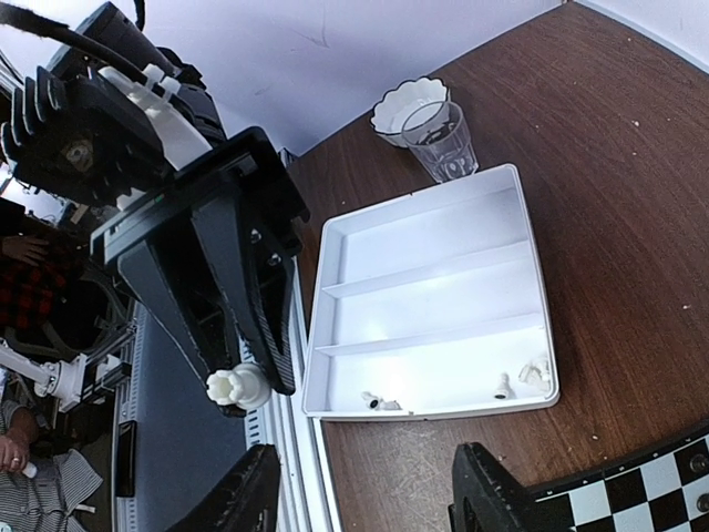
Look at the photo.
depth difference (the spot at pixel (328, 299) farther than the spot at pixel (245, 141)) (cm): 33
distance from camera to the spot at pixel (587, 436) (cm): 27
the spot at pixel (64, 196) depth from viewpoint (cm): 9
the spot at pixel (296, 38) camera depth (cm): 60
